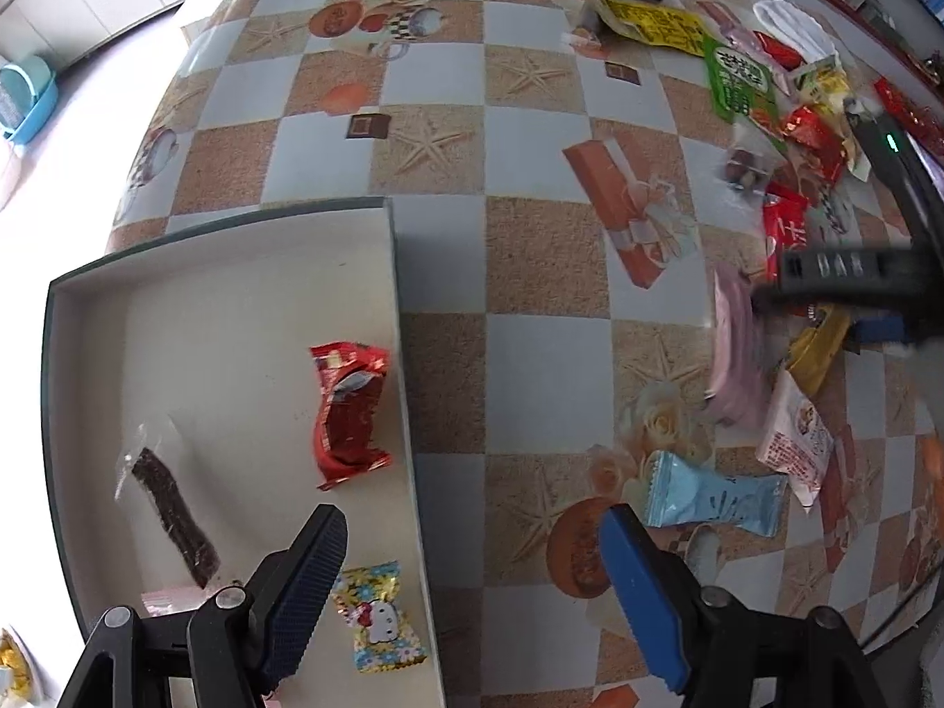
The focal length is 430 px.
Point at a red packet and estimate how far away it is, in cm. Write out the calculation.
Location: (348, 414)
Edges: (349, 342), (354, 476)
Size in the image = √((354 − 349)² + (476 − 342)²) = 134 px
Actual size ≈ 5.6 cm
Depth = focal length × actual size / size in the image = 430 × 5.6 / 134 = 18.0 cm
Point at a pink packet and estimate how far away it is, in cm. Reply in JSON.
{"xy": [736, 359], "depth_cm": 20.7}
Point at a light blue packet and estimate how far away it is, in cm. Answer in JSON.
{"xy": [712, 498], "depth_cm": 18.8}
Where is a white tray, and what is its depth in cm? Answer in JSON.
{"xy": [226, 262], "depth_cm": 18.5}
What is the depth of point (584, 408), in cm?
20.1
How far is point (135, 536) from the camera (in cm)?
17.2
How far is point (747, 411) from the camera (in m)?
0.206
